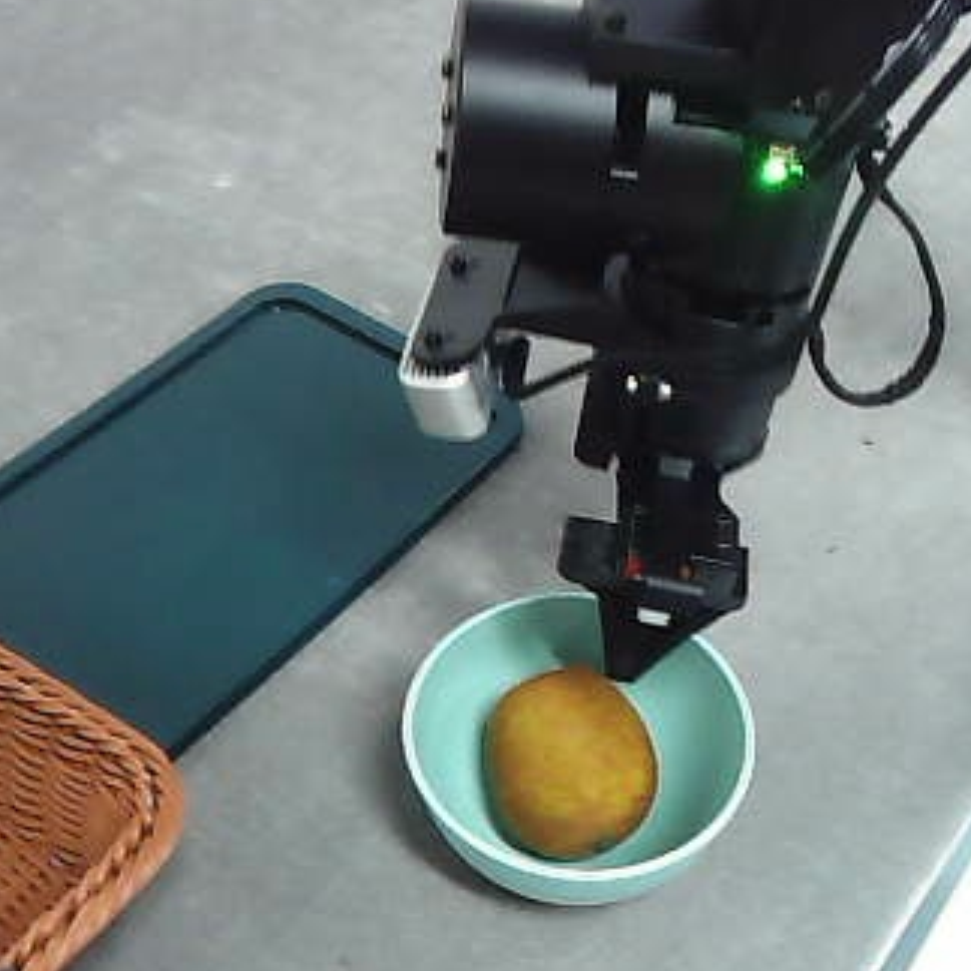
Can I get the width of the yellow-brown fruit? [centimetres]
approximately 5.9 centimetres
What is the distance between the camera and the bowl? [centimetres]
approximately 45.5 centimetres
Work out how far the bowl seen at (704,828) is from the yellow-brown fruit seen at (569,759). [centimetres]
approximately 5.2 centimetres
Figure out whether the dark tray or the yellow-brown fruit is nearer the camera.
the yellow-brown fruit
